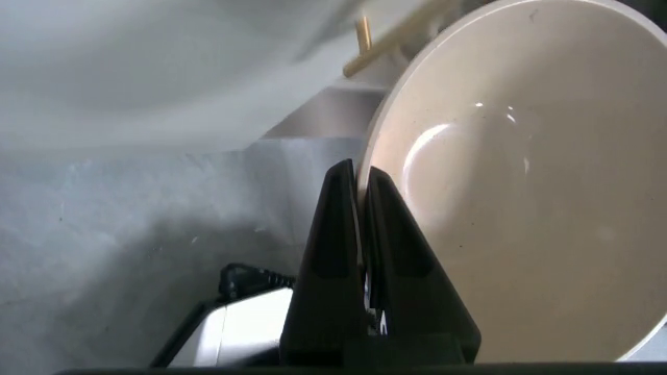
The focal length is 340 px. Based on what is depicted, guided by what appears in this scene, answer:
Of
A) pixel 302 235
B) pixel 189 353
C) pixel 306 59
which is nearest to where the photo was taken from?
pixel 306 59

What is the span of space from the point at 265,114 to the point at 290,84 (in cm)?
11.5

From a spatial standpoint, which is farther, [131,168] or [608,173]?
[131,168]

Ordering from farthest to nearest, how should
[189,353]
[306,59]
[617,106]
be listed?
1. [189,353]
2. [306,59]
3. [617,106]

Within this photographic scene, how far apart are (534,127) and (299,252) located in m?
0.72

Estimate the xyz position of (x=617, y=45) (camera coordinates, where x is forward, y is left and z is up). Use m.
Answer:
(0.134, -0.116, 0.059)

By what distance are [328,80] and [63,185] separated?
566 millimetres

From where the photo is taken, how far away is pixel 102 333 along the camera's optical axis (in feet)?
2.11

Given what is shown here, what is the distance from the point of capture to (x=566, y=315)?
0.16m

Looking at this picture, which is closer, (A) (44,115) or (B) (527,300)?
(B) (527,300)

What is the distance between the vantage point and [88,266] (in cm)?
64.1

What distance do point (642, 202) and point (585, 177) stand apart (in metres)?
0.03

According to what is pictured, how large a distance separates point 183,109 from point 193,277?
0.45m

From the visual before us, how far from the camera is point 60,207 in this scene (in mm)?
627

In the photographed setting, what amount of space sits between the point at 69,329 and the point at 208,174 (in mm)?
388

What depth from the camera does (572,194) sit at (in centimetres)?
17.4

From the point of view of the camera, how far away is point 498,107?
170 mm

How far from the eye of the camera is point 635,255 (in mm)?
154

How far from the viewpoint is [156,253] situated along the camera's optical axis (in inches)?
27.41

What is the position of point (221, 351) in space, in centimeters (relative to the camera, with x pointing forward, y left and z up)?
(51.3, 16.6, -24.3)

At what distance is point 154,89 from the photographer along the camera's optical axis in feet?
1.05

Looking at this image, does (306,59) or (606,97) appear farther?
(306,59)

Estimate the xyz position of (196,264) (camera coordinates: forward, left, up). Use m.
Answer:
(0.730, 0.290, -0.156)
